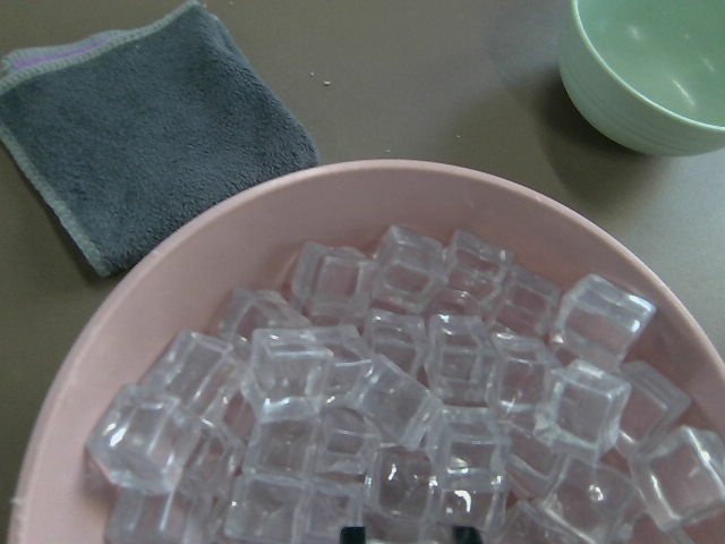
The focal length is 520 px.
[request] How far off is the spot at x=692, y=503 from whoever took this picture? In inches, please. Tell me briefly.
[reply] 6.3 in, roughly.
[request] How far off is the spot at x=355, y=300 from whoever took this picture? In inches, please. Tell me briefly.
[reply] 7.5 in, roughly.
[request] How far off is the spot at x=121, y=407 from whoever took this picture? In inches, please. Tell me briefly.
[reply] 6.0 in, roughly.
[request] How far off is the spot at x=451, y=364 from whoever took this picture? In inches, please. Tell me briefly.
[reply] 7.3 in, roughly.
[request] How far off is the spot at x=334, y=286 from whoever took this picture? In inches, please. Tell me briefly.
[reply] 7.4 in, roughly.
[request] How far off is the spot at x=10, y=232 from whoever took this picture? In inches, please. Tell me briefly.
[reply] 9.5 in, roughly.
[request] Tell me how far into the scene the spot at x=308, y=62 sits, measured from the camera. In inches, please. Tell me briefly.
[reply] 12.1 in or so.
